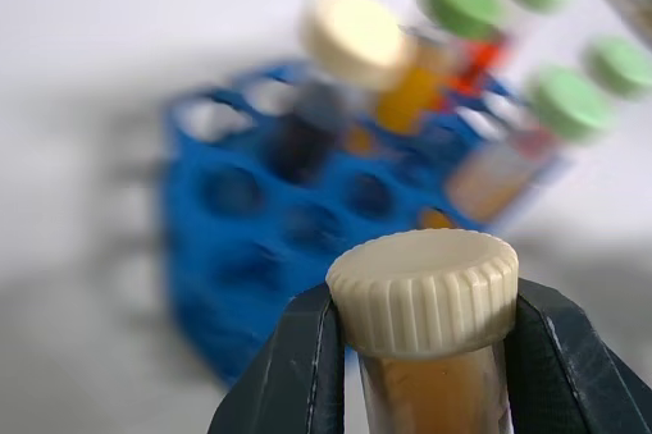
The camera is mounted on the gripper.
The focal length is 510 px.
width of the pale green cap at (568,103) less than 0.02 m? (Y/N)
N
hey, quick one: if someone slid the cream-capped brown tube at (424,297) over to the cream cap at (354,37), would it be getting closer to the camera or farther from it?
Farther
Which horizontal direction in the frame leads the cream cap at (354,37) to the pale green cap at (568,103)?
Right
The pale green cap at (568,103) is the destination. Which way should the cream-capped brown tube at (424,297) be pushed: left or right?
Right
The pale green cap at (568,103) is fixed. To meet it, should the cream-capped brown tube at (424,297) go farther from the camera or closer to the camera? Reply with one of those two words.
Farther
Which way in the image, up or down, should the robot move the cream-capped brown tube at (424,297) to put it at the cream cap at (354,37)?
Up
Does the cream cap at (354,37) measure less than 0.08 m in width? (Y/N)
Y
